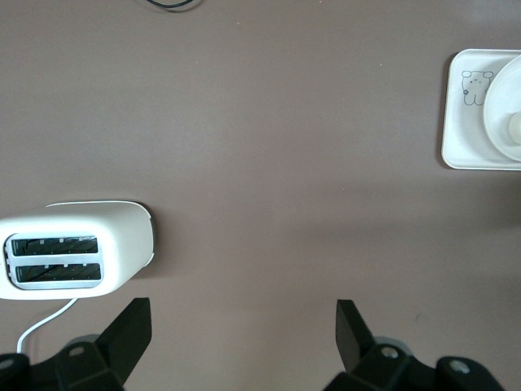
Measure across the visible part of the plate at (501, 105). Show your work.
Actual size ≈ 15.1 cm
Opposite edges: (501, 69), (501, 152)
Size in the image = 152 - 69 = 83 px
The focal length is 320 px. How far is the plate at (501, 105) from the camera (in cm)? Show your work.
Depth = focal length * actual size / size in the image = 320 * 15.1 / 83 = 58.2 cm
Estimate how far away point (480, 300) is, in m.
0.645
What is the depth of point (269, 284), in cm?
63.6
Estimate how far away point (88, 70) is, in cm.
58.0
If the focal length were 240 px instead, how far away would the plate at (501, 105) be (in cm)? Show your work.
Depth = focal length * actual size / size in the image = 240 * 15.1 / 83 = 43.7 cm
